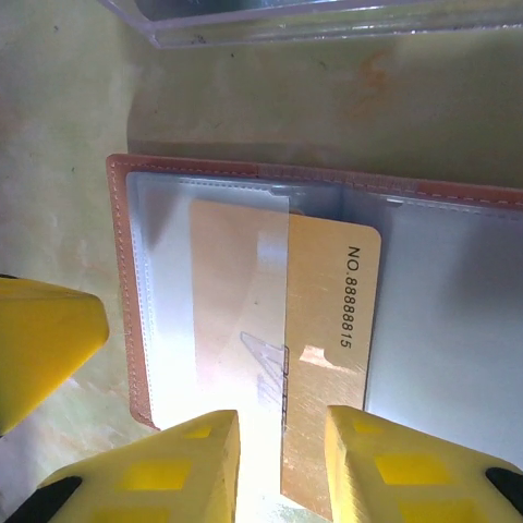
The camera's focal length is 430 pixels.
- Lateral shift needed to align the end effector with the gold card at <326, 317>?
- 11 mm right
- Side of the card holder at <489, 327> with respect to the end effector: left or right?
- right
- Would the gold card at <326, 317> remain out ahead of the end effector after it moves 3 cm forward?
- no
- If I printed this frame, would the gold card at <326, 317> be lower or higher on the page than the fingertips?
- higher
